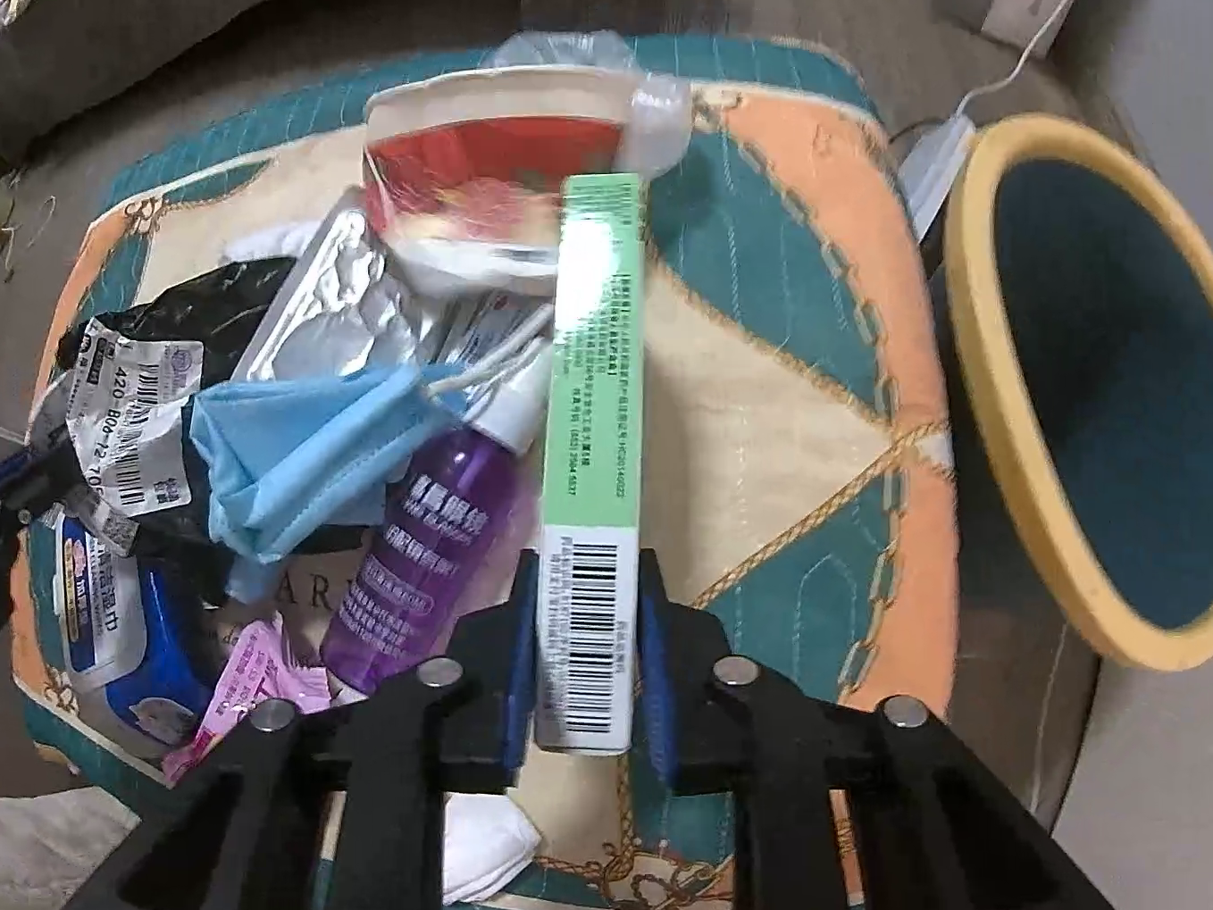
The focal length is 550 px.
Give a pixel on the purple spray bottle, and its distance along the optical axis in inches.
<426, 550>, 6.0 inches
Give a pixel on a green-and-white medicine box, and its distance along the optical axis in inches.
<591, 477>, 4.0 inches
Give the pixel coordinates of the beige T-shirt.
I can't tell, because I don't see any beige T-shirt.
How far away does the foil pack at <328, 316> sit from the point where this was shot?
Along the camera's viewing axis, the foil pack at <328, 316> is 6.7 inches out.
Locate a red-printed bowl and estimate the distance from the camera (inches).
<497, 155>, 6.3 inches
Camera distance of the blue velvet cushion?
This image doesn't seem to have a blue velvet cushion in it.
